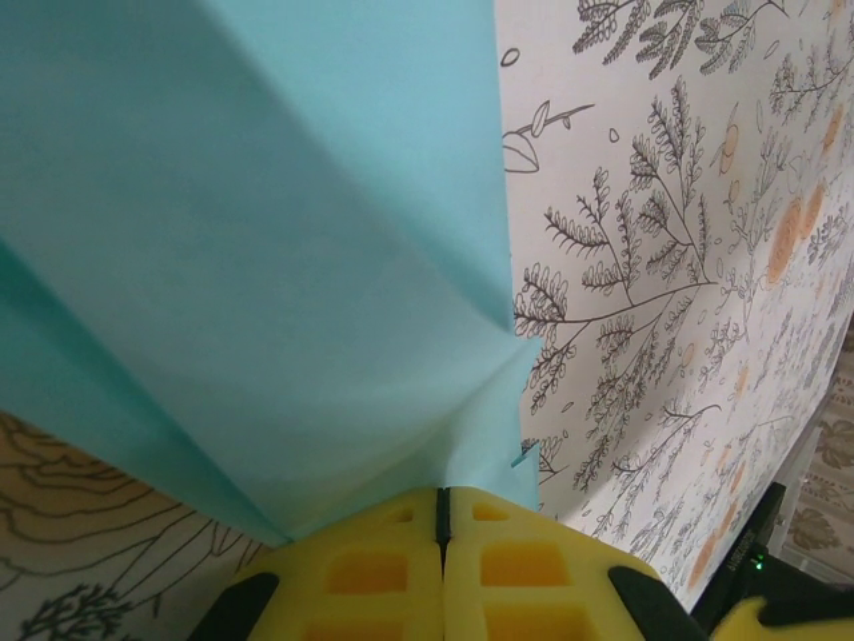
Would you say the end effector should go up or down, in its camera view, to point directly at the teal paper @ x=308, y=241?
Up
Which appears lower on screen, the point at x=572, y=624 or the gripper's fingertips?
The point at x=572, y=624
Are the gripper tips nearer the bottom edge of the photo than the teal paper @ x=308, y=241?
Yes
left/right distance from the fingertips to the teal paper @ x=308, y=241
0.6 inches left
